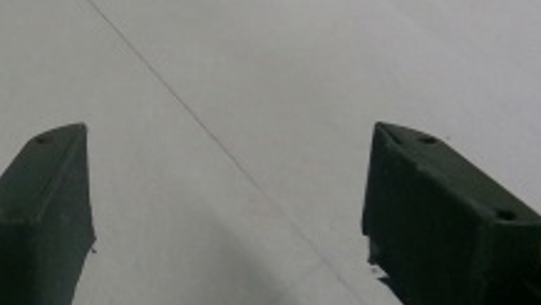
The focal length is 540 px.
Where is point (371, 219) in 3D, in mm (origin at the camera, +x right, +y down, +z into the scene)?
(18, 12, 103)

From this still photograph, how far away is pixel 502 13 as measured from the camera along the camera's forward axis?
216 mm

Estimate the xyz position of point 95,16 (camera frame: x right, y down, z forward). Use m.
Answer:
(-0.062, -0.048, 0.182)

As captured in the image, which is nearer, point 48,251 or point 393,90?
point 48,251

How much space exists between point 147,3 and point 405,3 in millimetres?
96

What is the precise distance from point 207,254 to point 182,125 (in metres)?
0.04

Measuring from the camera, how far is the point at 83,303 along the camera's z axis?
0.13 m

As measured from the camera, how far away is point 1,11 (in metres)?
0.18

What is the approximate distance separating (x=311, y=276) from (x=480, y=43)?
11.2 cm

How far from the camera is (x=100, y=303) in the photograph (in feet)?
0.44

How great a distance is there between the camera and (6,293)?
6.7 cm

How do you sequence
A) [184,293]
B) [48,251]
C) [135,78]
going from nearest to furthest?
1. [48,251]
2. [184,293]
3. [135,78]

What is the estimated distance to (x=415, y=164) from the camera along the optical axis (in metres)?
0.09

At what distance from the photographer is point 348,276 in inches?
5.91

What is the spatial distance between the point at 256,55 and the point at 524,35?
10.0 cm

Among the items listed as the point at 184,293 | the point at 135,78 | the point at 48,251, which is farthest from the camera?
the point at 135,78

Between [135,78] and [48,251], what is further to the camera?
[135,78]

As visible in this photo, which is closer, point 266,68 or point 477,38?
point 266,68

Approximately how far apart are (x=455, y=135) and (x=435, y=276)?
105 millimetres

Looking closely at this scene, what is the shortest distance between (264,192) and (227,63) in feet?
0.16

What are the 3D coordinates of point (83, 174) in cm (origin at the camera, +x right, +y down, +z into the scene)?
(-3.3, 0.4, 9.2)

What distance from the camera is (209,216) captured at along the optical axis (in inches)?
5.96

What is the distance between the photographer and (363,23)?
7.95 inches
